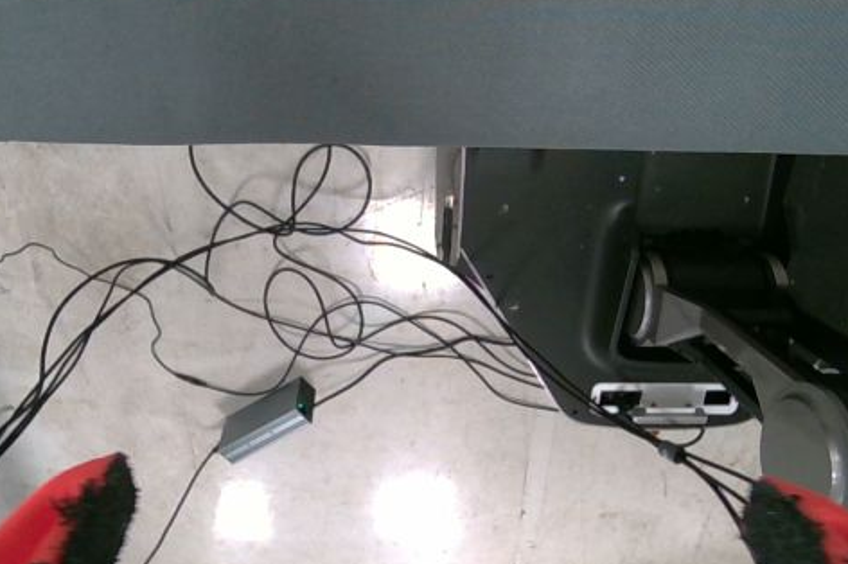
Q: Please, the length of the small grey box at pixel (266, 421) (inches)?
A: ~8.8 in.
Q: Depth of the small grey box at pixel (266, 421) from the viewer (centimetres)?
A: ~137.5 cm.
